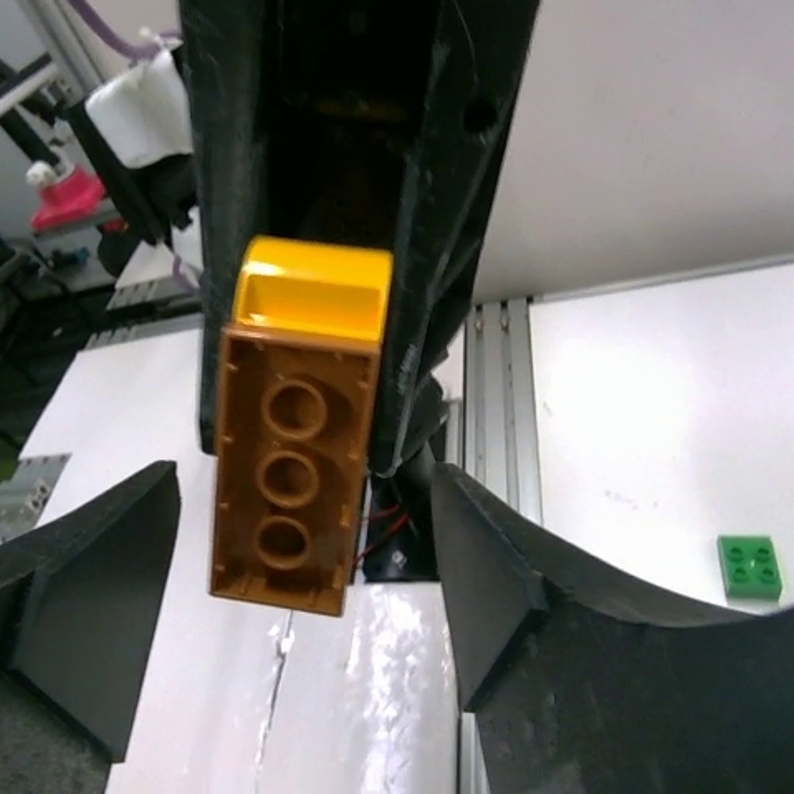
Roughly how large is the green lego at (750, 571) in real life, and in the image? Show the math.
True span ≈ 4.4 cm
Edge pixels: (750, 536), (750, 597)
Span in the image = 597 - 536 = 61 px
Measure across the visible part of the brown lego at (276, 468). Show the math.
True span ≈ 3.1 cm
Edge pixels: (219, 461), (363, 479)
Span in the image = sqrt((363 - 219)^2 + (479 - 461)^2) = 145 px
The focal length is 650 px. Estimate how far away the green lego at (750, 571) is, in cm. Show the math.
Distance from the camera = focal length * true span / span in the image = 650 * 4.4 / 61 = 46.9 cm
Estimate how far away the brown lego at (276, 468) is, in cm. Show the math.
Distance from the camera = focal length * true span / span in the image = 650 * 3.1 / 145 = 13.9 cm
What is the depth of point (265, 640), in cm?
56.6
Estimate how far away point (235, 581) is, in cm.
15.0
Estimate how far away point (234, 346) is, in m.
0.133
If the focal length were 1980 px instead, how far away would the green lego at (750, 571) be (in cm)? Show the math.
Distance from the camera = focal length * true span / span in the image = 1980 * 4.4 / 61 = 142.8 cm
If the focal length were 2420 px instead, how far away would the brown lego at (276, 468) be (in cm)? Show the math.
Distance from the camera = focal length * true span / span in the image = 2420 * 3.1 / 145 = 51.7 cm
